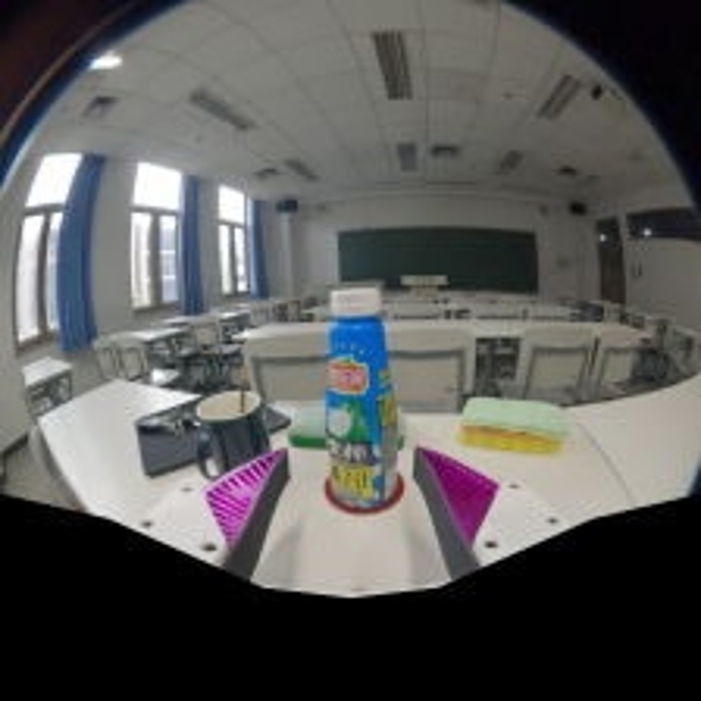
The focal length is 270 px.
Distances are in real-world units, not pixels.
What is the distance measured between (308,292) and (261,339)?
3.53 meters

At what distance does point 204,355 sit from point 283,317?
4.327 feet

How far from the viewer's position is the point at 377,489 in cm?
23.4

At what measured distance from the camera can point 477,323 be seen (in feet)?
4.13

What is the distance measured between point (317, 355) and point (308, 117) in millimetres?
2857

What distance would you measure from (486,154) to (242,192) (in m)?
4.43

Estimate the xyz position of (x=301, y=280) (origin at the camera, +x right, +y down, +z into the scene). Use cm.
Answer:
(-110.8, -157.9, 604.0)

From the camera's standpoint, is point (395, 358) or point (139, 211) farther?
point (139, 211)

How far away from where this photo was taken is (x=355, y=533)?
0.701 ft

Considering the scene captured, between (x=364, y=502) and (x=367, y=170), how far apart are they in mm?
4965

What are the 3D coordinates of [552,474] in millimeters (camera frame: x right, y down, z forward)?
(244, 151, 234)

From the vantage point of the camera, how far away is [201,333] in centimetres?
241.4

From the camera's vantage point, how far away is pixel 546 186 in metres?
3.54

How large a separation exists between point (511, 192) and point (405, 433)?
632.6cm

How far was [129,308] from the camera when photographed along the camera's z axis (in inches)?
110.11

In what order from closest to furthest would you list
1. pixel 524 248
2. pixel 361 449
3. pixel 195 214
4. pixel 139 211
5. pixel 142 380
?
pixel 361 449, pixel 142 380, pixel 139 211, pixel 195 214, pixel 524 248

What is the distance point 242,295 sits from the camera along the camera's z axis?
5.28m

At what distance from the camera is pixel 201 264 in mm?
3988

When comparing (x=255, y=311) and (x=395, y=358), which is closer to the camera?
(x=395, y=358)

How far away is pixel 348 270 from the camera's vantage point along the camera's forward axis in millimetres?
5689

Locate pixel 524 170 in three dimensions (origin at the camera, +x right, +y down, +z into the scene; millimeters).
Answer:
(2960, -3054, 3144)

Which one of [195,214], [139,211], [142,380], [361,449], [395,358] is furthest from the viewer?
[195,214]

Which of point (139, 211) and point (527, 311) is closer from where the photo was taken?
point (527, 311)
